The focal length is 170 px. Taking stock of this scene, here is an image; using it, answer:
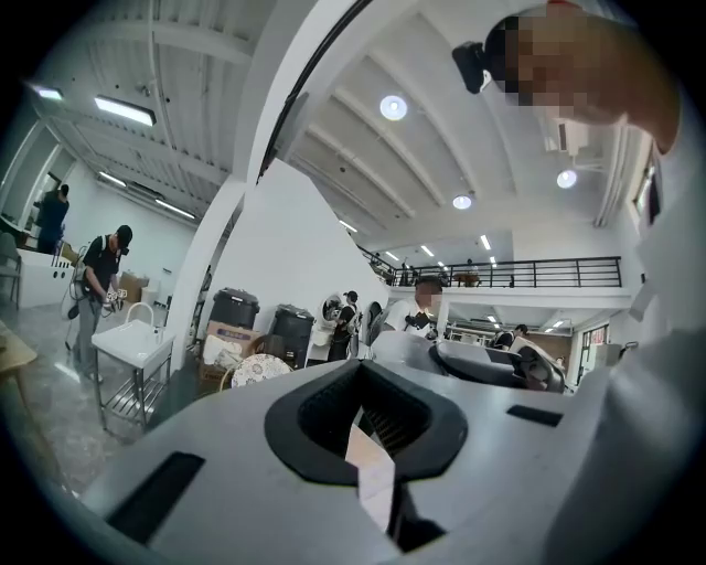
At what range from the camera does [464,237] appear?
17.796 feet

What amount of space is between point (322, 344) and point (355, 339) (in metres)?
0.645

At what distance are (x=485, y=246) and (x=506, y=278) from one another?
2.021 m

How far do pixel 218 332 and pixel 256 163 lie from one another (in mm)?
1973

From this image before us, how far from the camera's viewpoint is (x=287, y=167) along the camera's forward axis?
9.278 ft

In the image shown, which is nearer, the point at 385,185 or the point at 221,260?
the point at 221,260

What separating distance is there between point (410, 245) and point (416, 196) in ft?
6.540

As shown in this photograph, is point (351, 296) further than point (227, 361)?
Yes

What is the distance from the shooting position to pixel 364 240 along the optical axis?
27.062 ft

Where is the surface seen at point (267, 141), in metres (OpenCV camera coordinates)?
(-0.984, -1.534, 1.404)

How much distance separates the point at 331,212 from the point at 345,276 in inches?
57.10

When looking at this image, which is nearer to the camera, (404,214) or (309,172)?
(309,172)

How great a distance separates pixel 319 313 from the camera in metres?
3.230

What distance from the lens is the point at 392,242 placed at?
730.9cm

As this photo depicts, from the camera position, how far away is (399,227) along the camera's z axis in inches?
282.90

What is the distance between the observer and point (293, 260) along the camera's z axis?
2.936m

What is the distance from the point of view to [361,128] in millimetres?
3772

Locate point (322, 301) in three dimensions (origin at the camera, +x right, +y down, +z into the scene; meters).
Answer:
(-0.675, 0.442, 3.292)

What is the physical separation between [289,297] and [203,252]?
163.6 cm

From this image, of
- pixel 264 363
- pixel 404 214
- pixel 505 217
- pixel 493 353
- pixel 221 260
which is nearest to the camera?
pixel 493 353

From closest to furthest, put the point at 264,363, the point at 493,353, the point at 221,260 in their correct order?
the point at 493,353 < the point at 264,363 < the point at 221,260

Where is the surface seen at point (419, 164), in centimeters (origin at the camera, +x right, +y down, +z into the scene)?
(205.4, -373.2, 459.4)

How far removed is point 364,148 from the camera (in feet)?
14.552
